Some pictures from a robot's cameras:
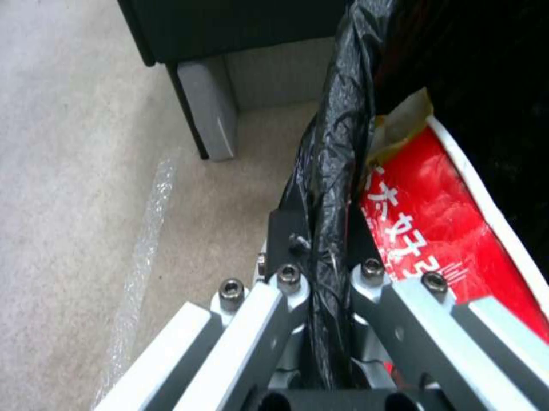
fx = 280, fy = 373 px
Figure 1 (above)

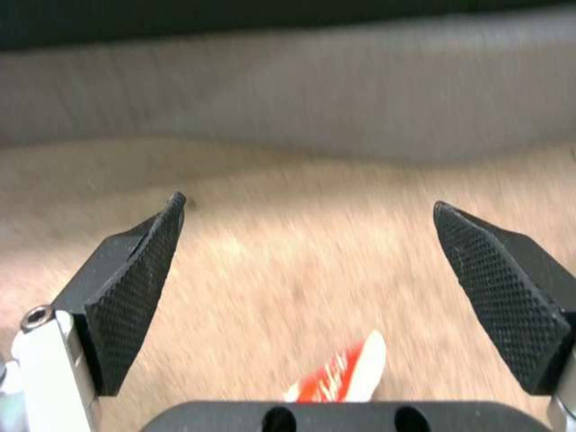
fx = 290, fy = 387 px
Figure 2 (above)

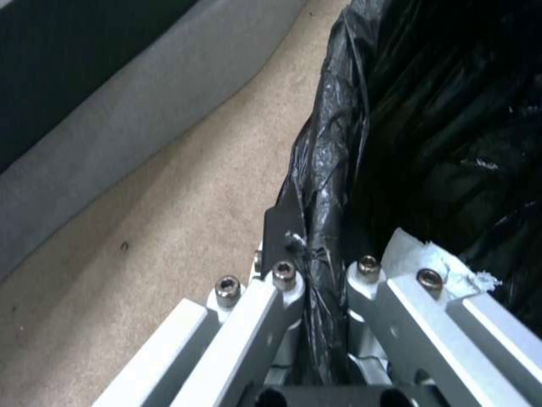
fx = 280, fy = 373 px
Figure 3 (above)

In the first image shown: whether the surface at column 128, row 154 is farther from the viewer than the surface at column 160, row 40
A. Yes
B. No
A

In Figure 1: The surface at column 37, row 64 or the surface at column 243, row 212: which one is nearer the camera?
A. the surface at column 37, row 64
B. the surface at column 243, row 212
B

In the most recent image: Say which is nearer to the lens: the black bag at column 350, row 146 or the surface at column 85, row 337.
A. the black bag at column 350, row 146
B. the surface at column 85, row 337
A

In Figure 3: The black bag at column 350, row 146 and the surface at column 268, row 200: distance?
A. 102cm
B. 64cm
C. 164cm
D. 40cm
D

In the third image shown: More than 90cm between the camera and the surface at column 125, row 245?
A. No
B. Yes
A

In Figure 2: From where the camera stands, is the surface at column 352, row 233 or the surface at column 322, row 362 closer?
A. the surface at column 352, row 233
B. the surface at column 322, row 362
B

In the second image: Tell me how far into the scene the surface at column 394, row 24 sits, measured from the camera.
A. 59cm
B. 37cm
B

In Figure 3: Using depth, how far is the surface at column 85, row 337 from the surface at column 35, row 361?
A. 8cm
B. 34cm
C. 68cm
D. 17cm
A

